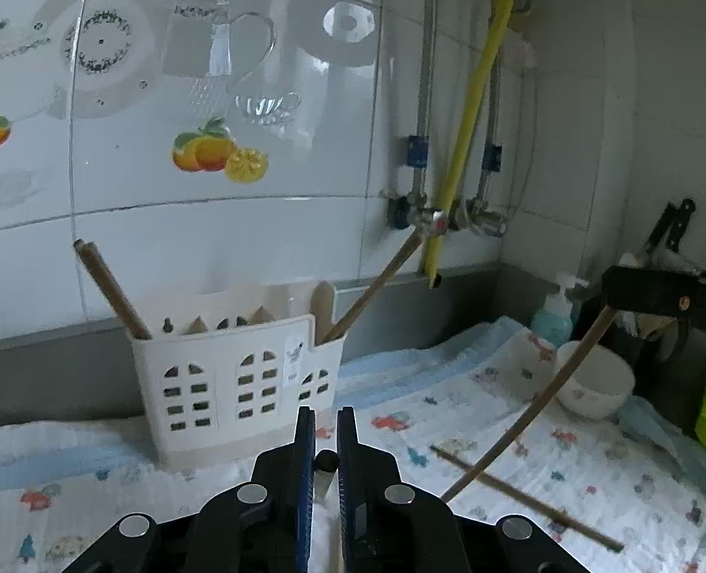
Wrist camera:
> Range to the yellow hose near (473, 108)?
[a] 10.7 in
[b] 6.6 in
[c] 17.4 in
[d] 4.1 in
[c] 17.4 in
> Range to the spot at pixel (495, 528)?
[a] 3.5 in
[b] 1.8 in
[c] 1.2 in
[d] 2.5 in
[d] 2.5 in
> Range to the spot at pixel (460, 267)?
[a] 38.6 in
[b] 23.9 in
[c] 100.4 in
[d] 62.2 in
[b] 23.9 in
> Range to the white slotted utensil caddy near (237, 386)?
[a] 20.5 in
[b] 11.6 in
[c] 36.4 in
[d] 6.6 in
[b] 11.6 in
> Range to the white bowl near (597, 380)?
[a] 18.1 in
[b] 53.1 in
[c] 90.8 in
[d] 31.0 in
[a] 18.1 in
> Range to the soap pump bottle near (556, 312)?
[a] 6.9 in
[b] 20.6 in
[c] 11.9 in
[b] 20.6 in
